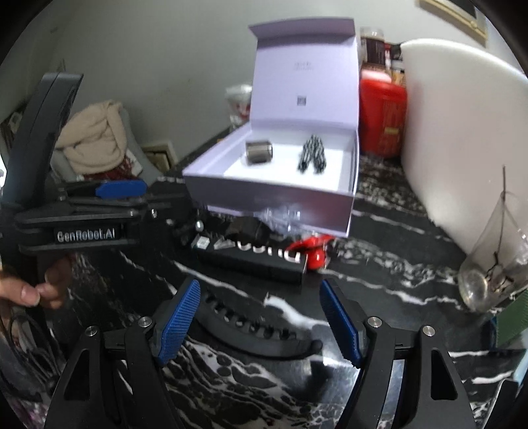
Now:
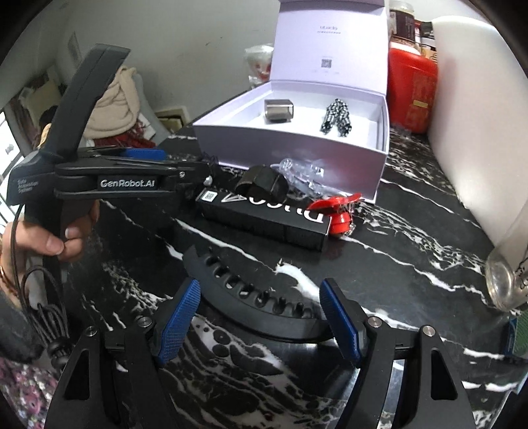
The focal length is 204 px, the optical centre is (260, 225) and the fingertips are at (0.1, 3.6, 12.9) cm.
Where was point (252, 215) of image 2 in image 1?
[241, 259]
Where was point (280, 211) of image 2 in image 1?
[263, 255]
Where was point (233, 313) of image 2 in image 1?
[231, 340]
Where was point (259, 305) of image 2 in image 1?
[252, 332]
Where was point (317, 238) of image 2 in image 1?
[296, 274]
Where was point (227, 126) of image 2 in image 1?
[213, 177]
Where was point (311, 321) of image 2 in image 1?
[296, 341]
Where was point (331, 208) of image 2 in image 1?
[307, 248]
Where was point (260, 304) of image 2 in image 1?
[253, 331]
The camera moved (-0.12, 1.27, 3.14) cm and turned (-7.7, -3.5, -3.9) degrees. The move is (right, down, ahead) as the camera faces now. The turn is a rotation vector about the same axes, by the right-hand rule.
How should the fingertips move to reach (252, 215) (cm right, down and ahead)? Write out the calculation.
Same point in image 1: (241, 259)
Lens distortion: too large to triangulate
Depth ~ 15.9 cm
Right of the camera = (x - centre x) * depth / focal length = (252 - 260) * 15.9 / 204 = -0.6 cm
Down from the camera = (y - centre y) * depth / focal length = (215 - 225) * 15.9 / 204 = -0.8 cm
Offset = (right, down, depth) - fingertips = (-0.6, -0.8, 15.9) - (0.1, 3.6, 12.9) = (-0.7, -4.4, 3.0) cm
Would the fingertips close on that exact spot? no
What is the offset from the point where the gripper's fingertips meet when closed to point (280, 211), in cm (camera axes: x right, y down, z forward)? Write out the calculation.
Same point in image 1: (263, 255)
Lens distortion: small
Without the rotation = (263, 255) rotated by (7.7, 3.5, 3.9) degrees = (274, 228)
Shift in y = 228 - 211 = 17 px
Pixels from centre = 228 - 225 = 3 px
Depth = (focal length * move down - pixels from centre * move ahead) / shift = (204 * 1.27 - 3 * 3.14) / 17 = (259.08 - 9.42) / 17 = 249.66 / 17 = 14.7 cm
Right of the camera = (x - centre x) * depth / focal length = (280 - 260) * 14.7 / 204 = 1.4 cm
Down from the camera = (y - centre y) * depth / focal length = (211 - 225) * 14.7 / 204 = -1.0 cm
Offset = (right, down, depth) - fingertips = (1.4, -1.0, 14.7) - (0.1, 3.6, 12.9) = (1.3, -4.6, 1.8) cm
Would the fingertips close on that exact spot? no
